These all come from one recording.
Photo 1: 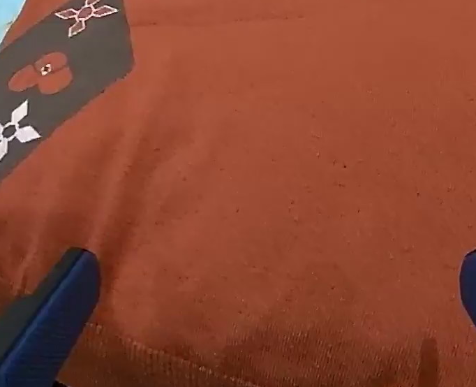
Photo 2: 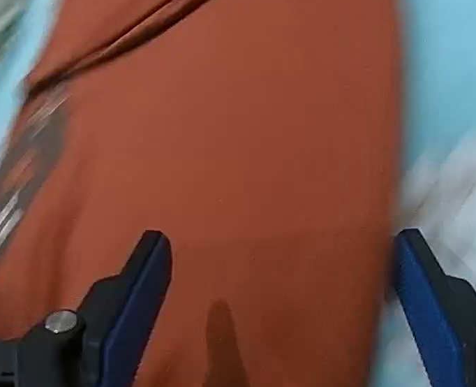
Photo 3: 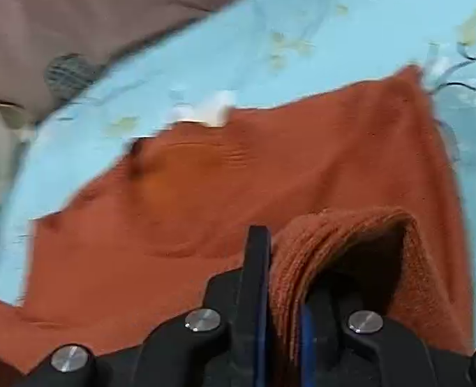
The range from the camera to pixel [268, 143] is 28cm.
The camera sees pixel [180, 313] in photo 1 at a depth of 17cm.
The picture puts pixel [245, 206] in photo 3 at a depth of 27cm.
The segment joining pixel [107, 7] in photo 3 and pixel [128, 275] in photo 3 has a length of 31cm.
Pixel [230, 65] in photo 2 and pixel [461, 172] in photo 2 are 13cm apart.
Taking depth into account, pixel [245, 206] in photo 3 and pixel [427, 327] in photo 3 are 17cm apart.
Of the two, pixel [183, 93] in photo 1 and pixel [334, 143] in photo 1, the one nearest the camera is pixel [334, 143] in photo 1.
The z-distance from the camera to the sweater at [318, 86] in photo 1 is 21cm.
